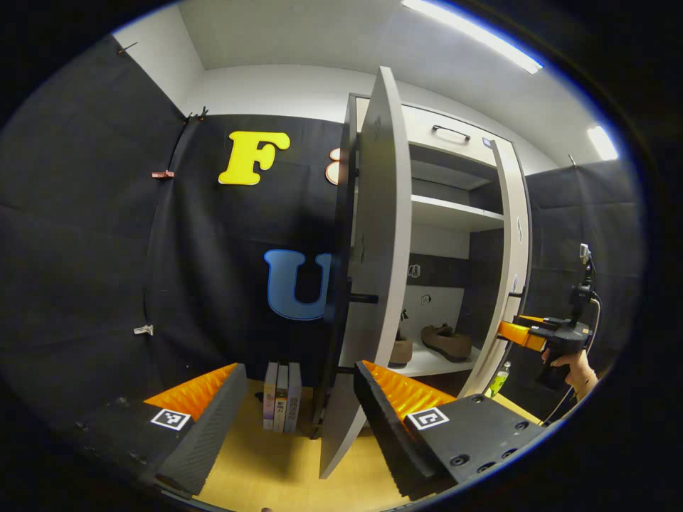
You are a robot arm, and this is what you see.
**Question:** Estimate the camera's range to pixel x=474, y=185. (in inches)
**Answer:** about 27.3 inches

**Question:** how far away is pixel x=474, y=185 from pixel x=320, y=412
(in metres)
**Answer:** about 0.952 metres

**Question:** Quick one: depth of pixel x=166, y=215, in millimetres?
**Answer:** about 701 millimetres

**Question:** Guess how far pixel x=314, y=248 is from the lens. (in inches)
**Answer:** about 36.9 inches

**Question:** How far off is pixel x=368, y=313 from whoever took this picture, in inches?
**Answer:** about 10.3 inches

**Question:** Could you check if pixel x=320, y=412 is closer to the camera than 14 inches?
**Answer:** no

